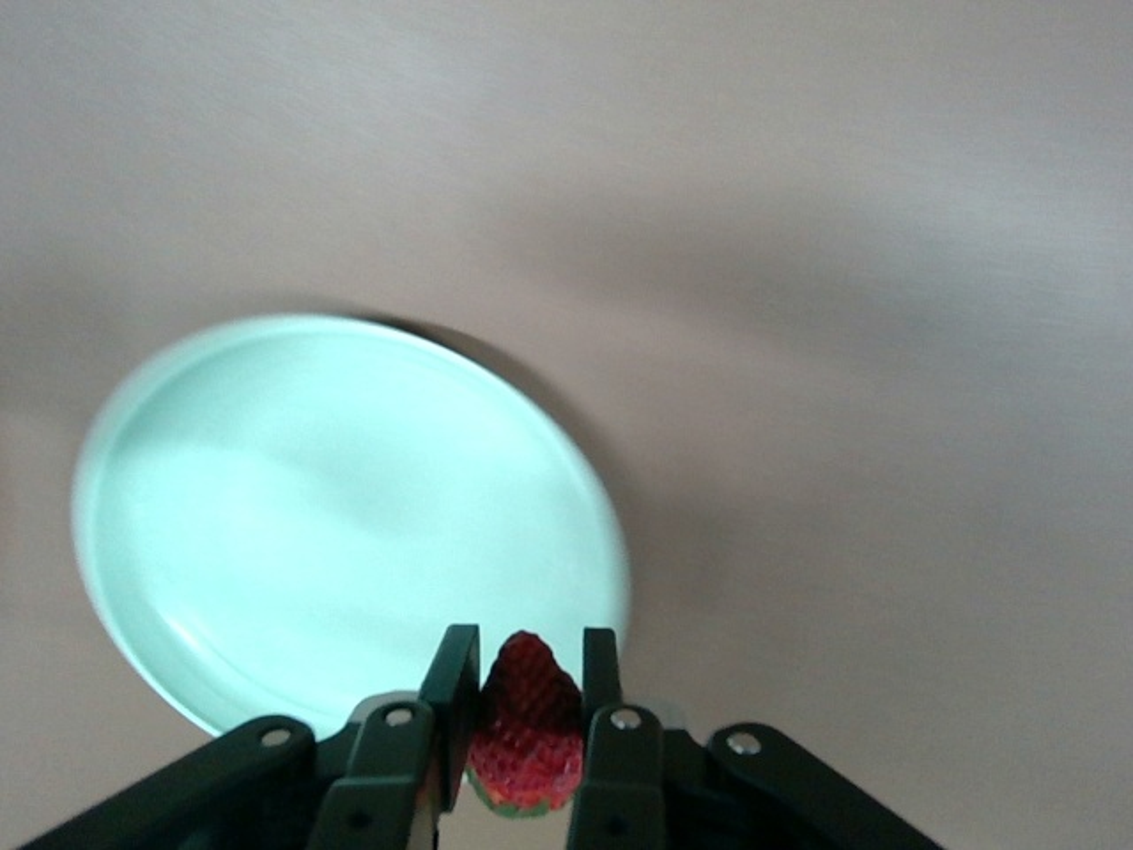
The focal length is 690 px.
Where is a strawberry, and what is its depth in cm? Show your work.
Position in the image: (526, 726)
Endpoints: (525, 631), (525, 813)
Size in the image = 813 - 631 = 182 px
Actual size ≈ 3.7 cm
Distance from the camera = focal length * actual size / size in the image = 690 * 3.7 / 182 = 14.0 cm
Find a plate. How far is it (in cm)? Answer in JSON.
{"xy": [213, 514], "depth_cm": 26.6}
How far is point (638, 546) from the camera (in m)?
0.272
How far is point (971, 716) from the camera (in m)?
0.299
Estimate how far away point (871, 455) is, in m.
0.256
